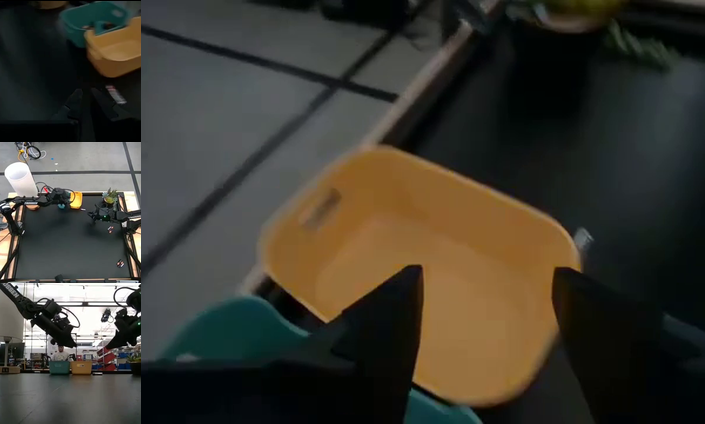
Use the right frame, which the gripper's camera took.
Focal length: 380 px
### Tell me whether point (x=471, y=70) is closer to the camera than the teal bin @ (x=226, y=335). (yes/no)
No.

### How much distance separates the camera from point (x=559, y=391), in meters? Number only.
0.202

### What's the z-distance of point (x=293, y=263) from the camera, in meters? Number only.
0.222

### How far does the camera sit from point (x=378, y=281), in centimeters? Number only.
24.9

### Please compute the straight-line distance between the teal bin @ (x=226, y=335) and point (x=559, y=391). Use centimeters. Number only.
17.8

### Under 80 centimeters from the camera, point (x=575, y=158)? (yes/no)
Yes.

